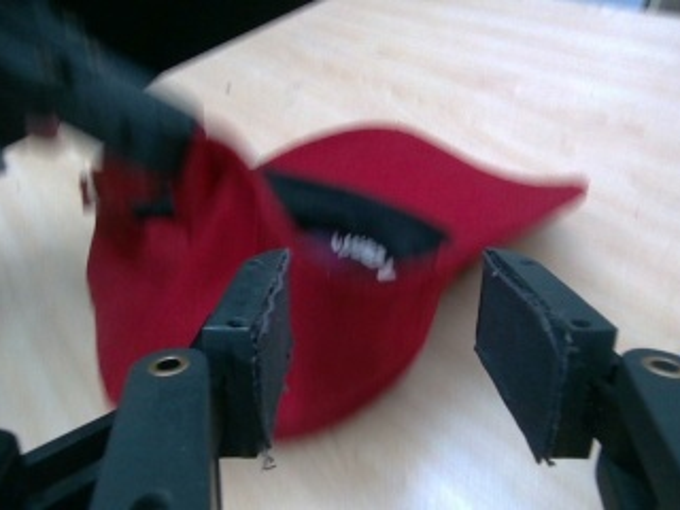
* **camera range gap the point at 328,122 over the point at 657,277 (centimeters):** 14.7
* **Euclidean distance the point at 52,330 to the table located at 585,96 (centimeters):** 39.6
* **the point at 598,402 / the point at 657,277 distance (centimeters):** 19.9
* **the point at 52,330 depth from viewpoint (centimeters):** 26.8
